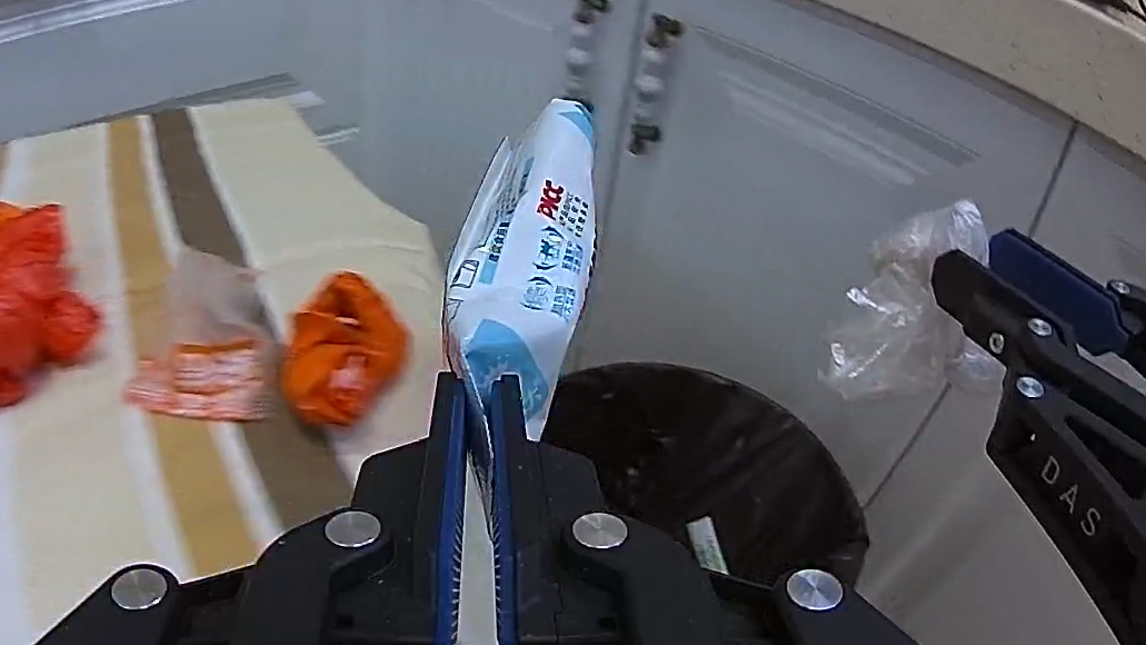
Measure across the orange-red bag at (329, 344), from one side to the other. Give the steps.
Real size ≈ 3.9 cm
Opposite edges: (296, 313), (378, 391)
Apparent size = sqrt((378 - 296)^2 + (391 - 313)^2) = 113 px
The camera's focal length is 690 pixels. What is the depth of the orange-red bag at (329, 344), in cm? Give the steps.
Distance from the camera = focal length * real size / apparent size = 690 * 3.9 / 113 = 23.8 cm
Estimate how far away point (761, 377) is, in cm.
53.2
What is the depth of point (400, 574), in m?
0.07
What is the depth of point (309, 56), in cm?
80.2
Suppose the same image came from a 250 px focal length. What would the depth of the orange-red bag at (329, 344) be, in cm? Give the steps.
Distance from the camera = focal length * real size / apparent size = 250 * 3.9 / 113 = 8.6 cm
